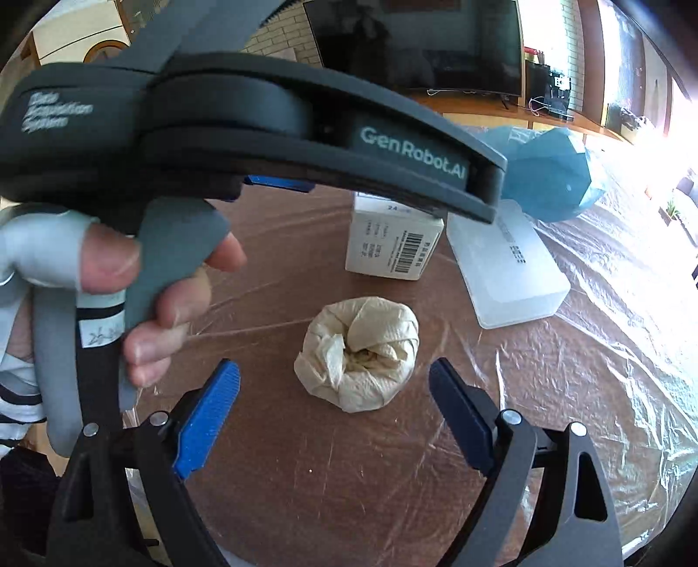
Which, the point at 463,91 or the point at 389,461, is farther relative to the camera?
the point at 463,91

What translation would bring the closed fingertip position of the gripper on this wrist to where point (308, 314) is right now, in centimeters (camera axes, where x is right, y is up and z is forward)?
(-1.9, 2.4, 4.3)

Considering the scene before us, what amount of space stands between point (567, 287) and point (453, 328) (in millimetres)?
77

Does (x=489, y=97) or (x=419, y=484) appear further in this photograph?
(x=489, y=97)

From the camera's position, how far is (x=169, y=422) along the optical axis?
6.6 centimetres

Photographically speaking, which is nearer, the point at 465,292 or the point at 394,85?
the point at 465,292

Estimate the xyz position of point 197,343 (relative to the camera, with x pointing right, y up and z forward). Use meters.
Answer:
(-0.102, -0.036, 0.178)

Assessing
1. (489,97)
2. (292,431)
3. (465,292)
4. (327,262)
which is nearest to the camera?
(292,431)

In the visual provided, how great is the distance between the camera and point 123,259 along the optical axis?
4.9 centimetres

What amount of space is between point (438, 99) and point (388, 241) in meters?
1.710

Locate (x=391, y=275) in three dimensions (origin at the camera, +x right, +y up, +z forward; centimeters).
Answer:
(3.5, 1.3, 17.1)

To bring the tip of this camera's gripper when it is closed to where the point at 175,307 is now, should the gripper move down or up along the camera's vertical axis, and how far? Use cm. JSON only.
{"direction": "up", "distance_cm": 3.3}

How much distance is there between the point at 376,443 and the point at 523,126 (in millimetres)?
1793

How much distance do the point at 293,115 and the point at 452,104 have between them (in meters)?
1.713

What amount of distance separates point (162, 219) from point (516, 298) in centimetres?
15.9

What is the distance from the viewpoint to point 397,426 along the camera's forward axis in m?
0.121

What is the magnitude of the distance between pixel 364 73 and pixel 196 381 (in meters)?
1.786

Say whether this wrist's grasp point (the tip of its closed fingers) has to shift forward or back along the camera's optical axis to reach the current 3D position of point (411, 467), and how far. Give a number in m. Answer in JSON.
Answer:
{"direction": "back", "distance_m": 0.022}

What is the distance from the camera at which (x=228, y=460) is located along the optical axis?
12.5cm

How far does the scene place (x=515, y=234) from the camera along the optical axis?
0.143 m

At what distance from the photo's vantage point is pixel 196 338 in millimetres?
182

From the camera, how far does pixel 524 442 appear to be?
2.06 inches

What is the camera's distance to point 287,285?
19.2cm

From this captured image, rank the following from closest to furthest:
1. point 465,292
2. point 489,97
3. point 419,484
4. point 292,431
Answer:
point 419,484, point 292,431, point 465,292, point 489,97

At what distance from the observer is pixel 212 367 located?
16.4 cm

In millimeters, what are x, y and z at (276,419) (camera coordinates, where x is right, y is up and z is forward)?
(-33, -69, 136)

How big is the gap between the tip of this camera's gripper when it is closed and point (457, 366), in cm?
6.4
